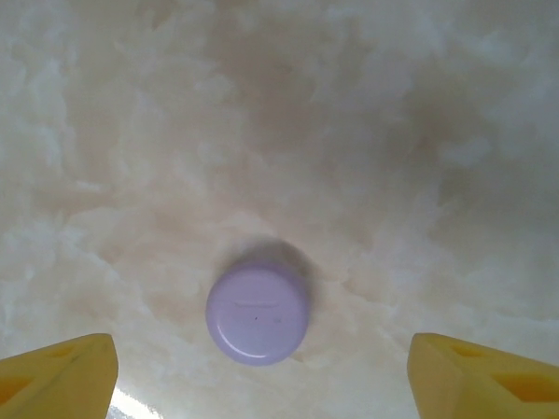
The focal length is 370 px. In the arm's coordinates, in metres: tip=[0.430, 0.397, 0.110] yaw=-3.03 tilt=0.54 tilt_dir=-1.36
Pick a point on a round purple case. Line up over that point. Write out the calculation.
Round purple case: pixel (257, 304)
Where the gripper would land: (271, 304)
Error right in the image ≈ -0.006 m
Error up in the image ≈ 0.000 m
Image right, in the arm's axes = (cos(yaw), sin(yaw)) = (cos(-3.03), sin(-3.03)) = (-0.994, -0.111)
Image up, in the arm's axes = (-sin(yaw), cos(yaw)) = (0.111, -0.994)
Move = error right × image right + error up × image up = -0.006 × (-0.994, -0.111) + 0.000 × (0.111, -0.994) = (0.006, 0.001) m
Target = tip + move = (0.430, 0.397) + (0.006, 0.001) = (0.436, 0.398) m
Distance to move = √(0.006² + 0.001²) = 0.006 m
Lined up to begin with (within 0.02 m)? 0.006 < 0.02, so yes
